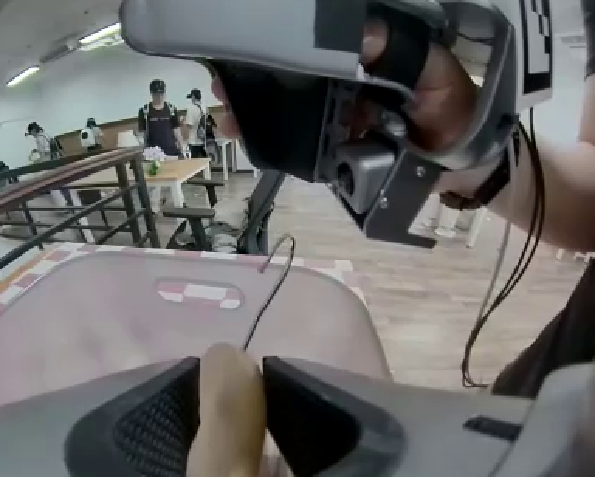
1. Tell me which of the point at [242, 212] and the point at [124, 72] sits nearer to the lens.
The point at [242, 212].
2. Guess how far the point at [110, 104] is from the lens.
3.80 m.
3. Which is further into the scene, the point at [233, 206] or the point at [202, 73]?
The point at [202, 73].
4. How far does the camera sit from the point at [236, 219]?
1.38 m.
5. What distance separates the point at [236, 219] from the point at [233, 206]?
0.11 m.
